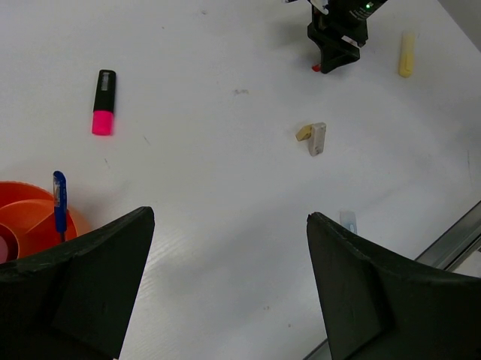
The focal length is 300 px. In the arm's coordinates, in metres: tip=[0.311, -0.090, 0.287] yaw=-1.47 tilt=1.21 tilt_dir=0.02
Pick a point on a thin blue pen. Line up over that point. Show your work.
Thin blue pen: at (58, 199)
Where the gripper would land: (196, 256)
Error right in the picture ≈ -0.142 m
Error up in the picture ≈ 0.043 m
Picture right, in the arm's axes = (cos(yaw), sin(yaw)) = (cos(-1.47), sin(-1.47)) = (0.101, -0.995)
Picture up, in the arm's axes = (-sin(yaw), cos(yaw)) = (0.995, 0.101)
Move = error right * picture right + error up * picture up = -0.142 * (0.101, -0.995) + 0.043 * (0.995, 0.101) = (0.028, 0.146) m
Target = tip + move = (0.311, -0.090) + (0.028, 0.146) = (0.339, 0.056) m
Length of the move = sqrt(0.028^2 + 0.146^2) = 0.149 m
Lined up to begin with (within 0.02 m)? 0.149 >= 0.02, so no
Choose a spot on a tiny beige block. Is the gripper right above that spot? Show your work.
Tiny beige block: at (314, 137)
Where the gripper would land: (196, 256)
Error right in the picture ≈ 0.169 m
Error up in the picture ≈ 0.182 m
Picture right, in the arm's axes = (cos(yaw), sin(yaw)) = (cos(-1.47), sin(-1.47)) = (0.101, -0.995)
Picture up, in the arm's axes = (-sin(yaw), cos(yaw)) = (0.995, 0.101)
Move = error right * picture right + error up * picture up = 0.169 * (0.101, -0.995) + 0.182 * (0.995, 0.101) = (0.198, -0.150) m
Target = tip + move = (0.311, -0.090) + (0.198, -0.150) = (0.509, -0.240) m
Length of the move = sqrt(0.198^2 + (-0.150)^2) = 0.248 m
Lined up (within 0.02 m)? 0.248 >= 0.02, so no
